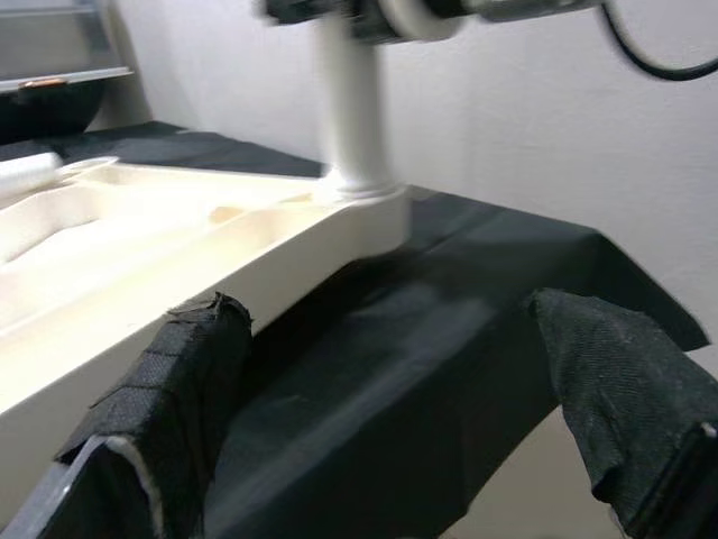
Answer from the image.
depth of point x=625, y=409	7.0 centimeters
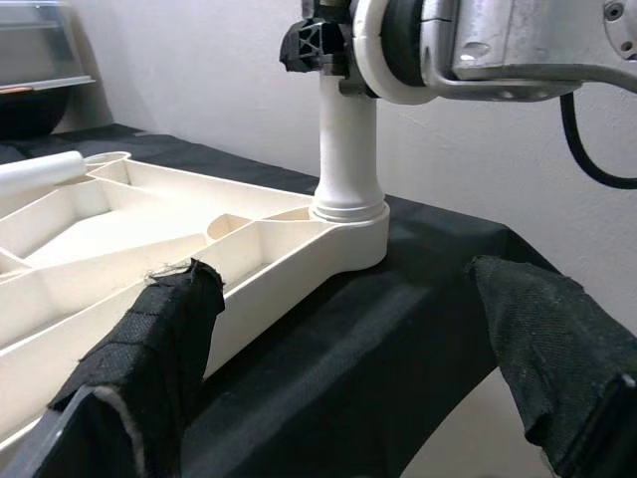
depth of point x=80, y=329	19.3 centimeters
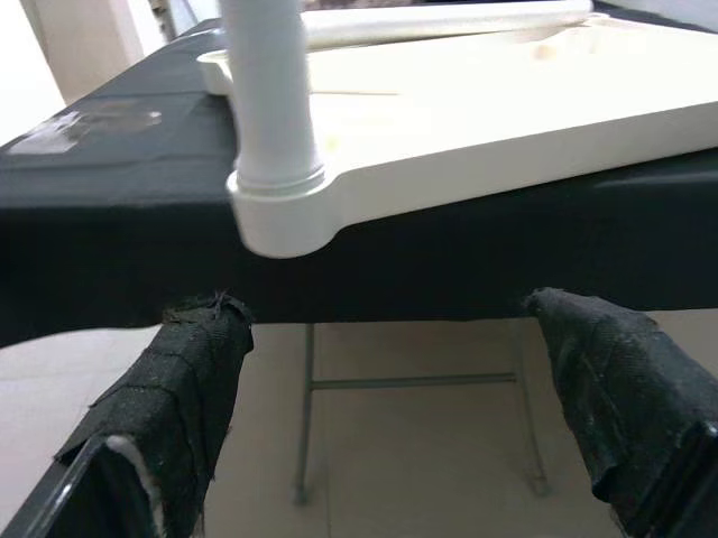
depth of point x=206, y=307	9.6 centimeters
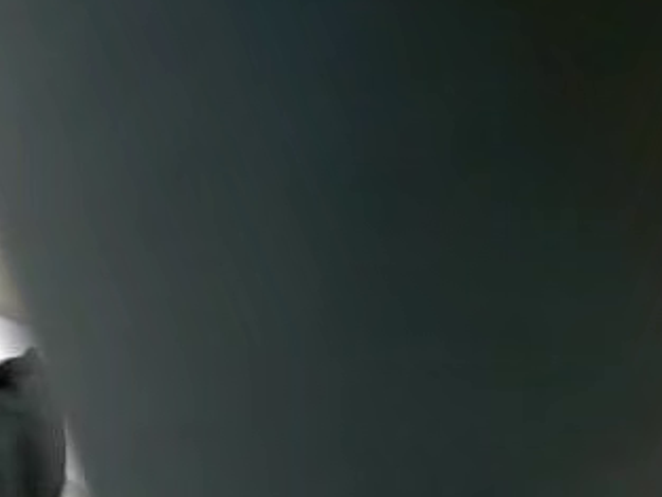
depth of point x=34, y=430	8.1 centimeters
